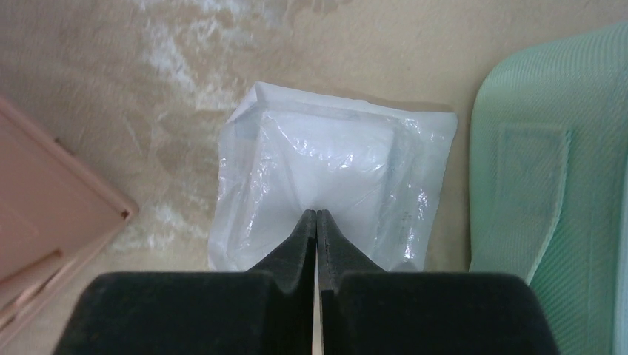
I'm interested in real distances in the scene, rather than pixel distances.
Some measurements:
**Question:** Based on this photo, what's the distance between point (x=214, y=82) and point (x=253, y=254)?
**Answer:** My estimate is 8.5 cm.

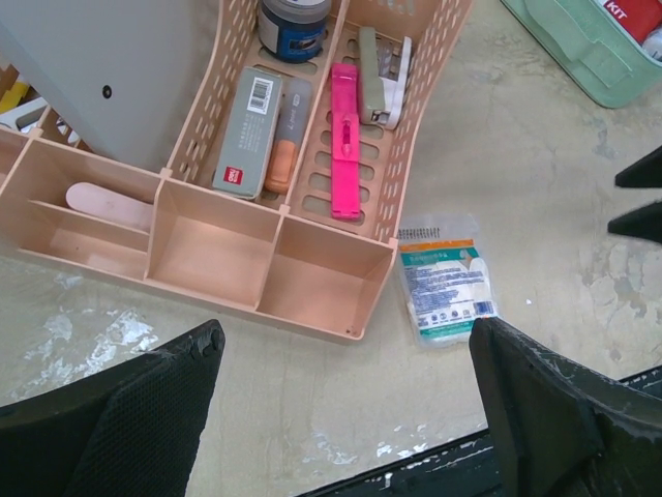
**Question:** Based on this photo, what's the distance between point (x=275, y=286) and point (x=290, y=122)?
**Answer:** My estimate is 14.9 cm.

